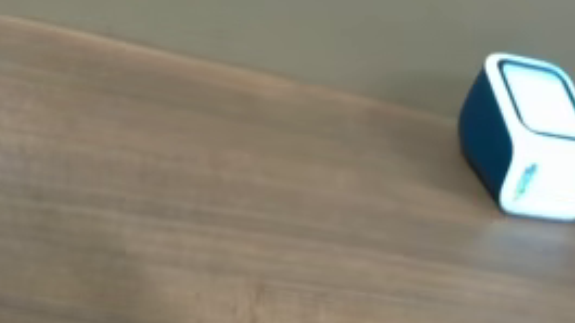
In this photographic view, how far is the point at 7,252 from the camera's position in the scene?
373mm

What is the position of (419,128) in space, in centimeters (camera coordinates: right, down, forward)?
(12.0, -3.0, 64.8)

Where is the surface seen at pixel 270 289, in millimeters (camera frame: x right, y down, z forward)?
(-11, 74, 411)

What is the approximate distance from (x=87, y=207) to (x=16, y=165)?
5.6 cm

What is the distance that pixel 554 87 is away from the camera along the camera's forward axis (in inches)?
23.50

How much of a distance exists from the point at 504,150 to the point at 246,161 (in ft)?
0.668

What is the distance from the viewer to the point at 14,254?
375mm

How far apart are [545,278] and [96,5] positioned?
1.396 feet

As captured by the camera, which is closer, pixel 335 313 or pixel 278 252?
pixel 335 313

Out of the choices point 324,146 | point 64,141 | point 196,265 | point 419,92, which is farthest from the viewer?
point 419,92

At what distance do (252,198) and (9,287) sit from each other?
0.176 metres

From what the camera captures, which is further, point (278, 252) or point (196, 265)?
point (278, 252)

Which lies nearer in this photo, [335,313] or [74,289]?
[74,289]

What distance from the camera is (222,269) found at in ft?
1.357

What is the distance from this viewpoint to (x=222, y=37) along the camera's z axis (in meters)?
0.633

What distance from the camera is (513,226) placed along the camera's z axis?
21.72 inches

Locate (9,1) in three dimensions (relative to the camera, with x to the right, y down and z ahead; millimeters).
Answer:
(-243, -140, 600)

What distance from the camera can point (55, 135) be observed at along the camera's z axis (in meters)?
0.475

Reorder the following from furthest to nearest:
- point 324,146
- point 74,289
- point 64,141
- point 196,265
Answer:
1. point 324,146
2. point 64,141
3. point 196,265
4. point 74,289

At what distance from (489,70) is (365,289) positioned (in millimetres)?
247

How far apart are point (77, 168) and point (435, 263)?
0.245 metres

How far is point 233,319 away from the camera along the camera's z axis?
0.383 m

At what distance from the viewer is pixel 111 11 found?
2.010 feet
